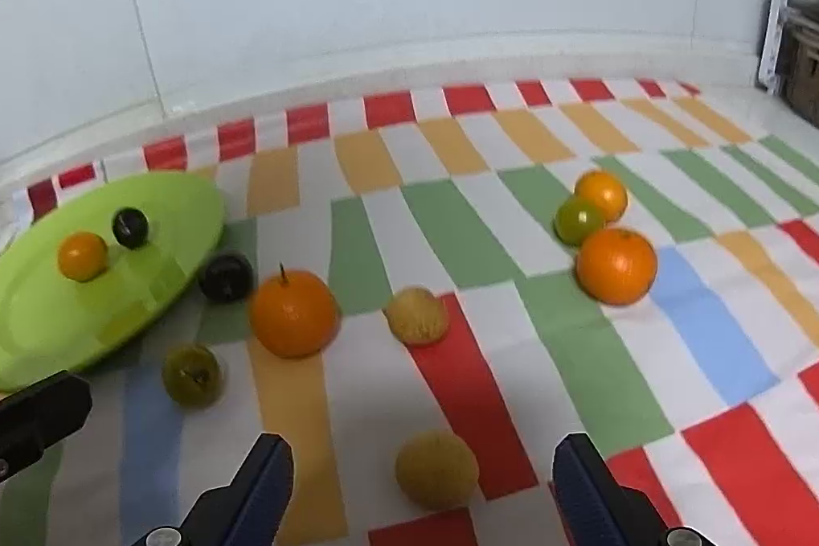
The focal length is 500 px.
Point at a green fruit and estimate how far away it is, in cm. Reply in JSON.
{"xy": [578, 217], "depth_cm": 26.3}
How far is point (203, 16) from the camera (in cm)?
34.1
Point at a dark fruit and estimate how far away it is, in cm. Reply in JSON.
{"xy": [230, 275], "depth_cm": 24.5}
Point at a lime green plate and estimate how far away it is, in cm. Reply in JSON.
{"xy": [51, 322], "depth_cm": 24.7}
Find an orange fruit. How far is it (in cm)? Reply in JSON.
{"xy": [614, 260], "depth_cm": 22.2}
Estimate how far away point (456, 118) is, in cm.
41.3
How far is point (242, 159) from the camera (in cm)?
38.8
